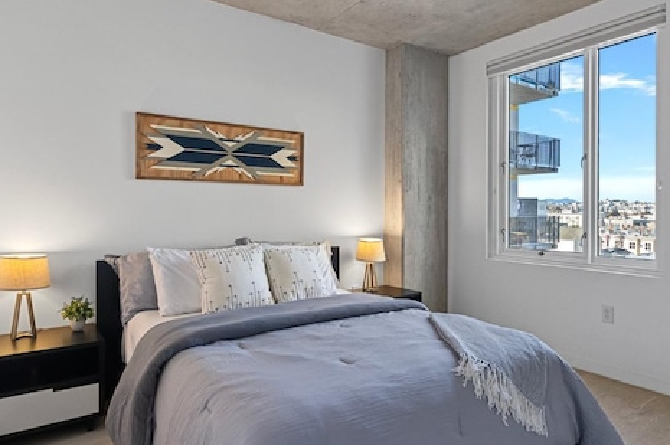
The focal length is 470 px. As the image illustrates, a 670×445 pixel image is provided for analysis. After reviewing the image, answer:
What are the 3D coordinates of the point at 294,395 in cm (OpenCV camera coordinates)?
(-13, 55, 149)

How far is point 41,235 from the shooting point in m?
2.89

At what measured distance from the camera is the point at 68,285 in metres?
2.96

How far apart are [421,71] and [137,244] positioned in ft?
9.44

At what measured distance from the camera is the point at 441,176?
451 centimetres

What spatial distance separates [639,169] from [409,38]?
6.98 ft

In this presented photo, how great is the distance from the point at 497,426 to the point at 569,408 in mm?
526

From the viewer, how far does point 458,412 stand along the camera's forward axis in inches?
65.6

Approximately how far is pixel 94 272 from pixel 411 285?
8.43ft

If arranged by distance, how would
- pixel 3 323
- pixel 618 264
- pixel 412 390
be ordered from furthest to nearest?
pixel 618 264 → pixel 3 323 → pixel 412 390

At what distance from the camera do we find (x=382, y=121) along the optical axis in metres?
4.41

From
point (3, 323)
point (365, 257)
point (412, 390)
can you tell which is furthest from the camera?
point (365, 257)

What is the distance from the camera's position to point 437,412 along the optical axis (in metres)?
1.61

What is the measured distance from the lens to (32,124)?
9.41 ft

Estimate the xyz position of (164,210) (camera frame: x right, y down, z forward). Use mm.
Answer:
(-1182, -79, 3304)

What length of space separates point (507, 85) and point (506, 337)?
2.81 metres

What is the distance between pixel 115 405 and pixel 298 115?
2.57m

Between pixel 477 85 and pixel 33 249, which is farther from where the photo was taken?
pixel 477 85

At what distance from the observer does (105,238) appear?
3.09 meters

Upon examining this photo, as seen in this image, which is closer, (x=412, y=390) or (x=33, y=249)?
(x=412, y=390)

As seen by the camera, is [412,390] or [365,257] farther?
[365,257]

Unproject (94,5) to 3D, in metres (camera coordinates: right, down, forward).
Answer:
(-1.54, -1.39, 3.06)

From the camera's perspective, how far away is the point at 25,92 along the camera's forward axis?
112 inches
